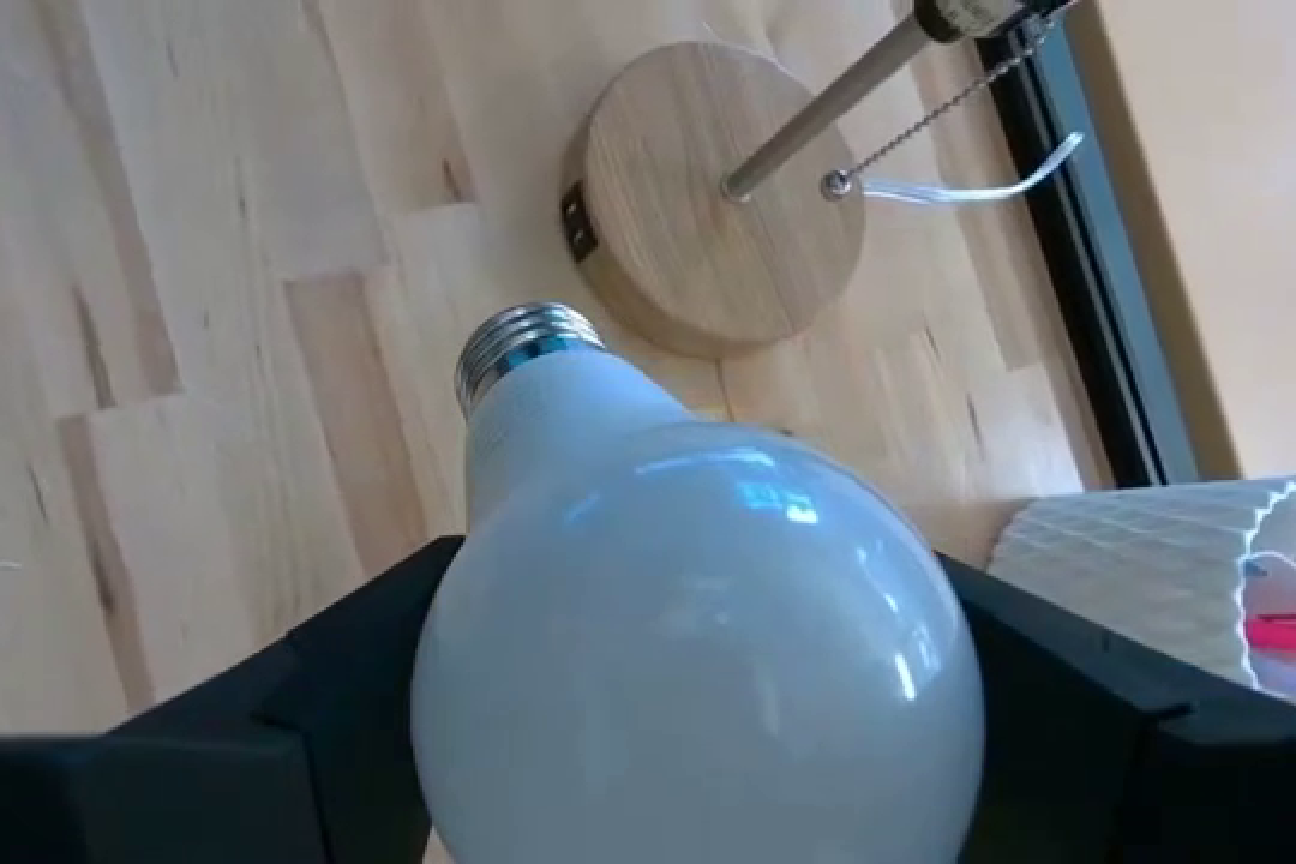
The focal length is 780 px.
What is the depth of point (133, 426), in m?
0.283
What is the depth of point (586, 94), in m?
0.364
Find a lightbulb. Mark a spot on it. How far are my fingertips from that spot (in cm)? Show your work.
Where the fingertips would meet: at (675, 568), depth ≈ 10.9 cm
Lightbulb: at (694, 637), depth ≈ 6.3 cm
Forward = object depth - fingertip depth = 6.3 - 10.9 = -4.6 cm
Right of the fingertips ≈ -0.3 cm
Down from the fingertips ≈ -0.2 cm
Total distance = sqrt(forward^2 + right^2 + down^2) = sqrt((-4.6)^2 + (-0.3)^2 + (-0.2)^2) = 4.6 cm
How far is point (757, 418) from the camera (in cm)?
37.1
